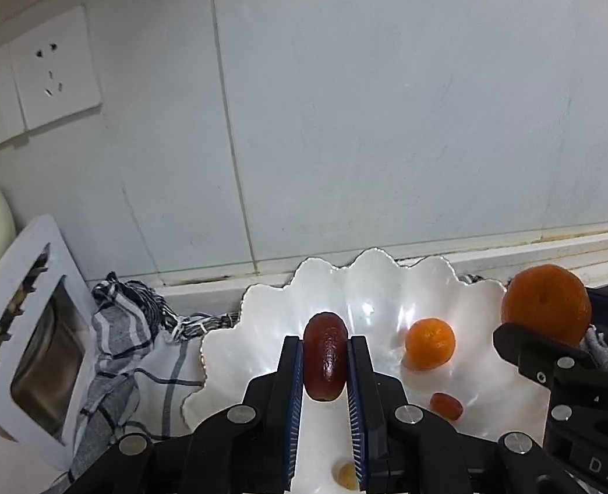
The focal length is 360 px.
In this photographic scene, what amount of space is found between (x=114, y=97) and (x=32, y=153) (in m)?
0.108

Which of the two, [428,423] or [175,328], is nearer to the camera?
[428,423]

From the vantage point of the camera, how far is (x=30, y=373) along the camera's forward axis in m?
0.222

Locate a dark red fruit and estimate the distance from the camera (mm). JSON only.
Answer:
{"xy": [325, 363], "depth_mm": 114}

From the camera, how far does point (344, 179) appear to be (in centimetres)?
31.2

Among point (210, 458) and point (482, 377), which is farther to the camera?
point (482, 377)

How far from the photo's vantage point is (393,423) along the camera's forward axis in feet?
0.242

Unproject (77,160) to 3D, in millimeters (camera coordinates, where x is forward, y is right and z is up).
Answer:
(274, -208, 79)

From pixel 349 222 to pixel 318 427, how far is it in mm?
188

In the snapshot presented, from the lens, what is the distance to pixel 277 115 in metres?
0.274

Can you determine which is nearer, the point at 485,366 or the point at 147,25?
the point at 147,25

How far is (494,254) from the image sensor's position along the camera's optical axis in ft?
1.186

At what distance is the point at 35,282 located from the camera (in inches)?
9.70

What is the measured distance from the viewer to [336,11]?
22.8 cm

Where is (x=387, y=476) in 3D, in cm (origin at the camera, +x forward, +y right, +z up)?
(6.3, 1.7, -4.8)

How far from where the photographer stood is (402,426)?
0.072m

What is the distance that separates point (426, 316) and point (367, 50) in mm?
243

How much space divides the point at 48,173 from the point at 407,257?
1.241ft
